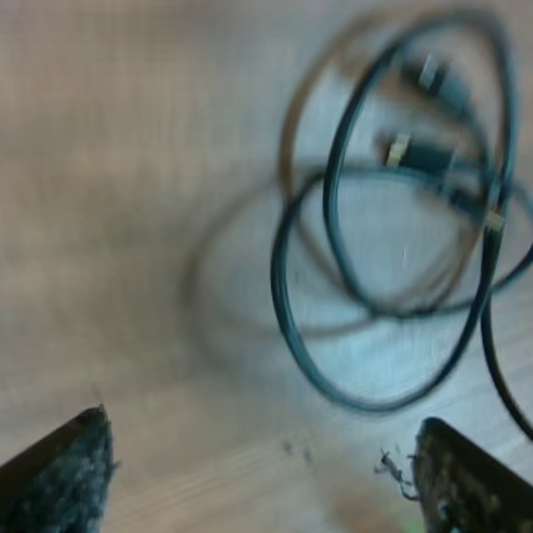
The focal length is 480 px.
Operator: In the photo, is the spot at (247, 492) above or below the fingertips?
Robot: Below.
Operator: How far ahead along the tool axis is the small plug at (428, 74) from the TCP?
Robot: 0.158 m.
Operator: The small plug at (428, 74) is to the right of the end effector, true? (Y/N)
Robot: Y.
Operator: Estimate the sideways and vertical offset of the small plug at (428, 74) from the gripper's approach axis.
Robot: Right: 0.071 m, then up: 0.056 m.
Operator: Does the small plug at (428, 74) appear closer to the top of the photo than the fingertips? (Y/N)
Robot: Y.
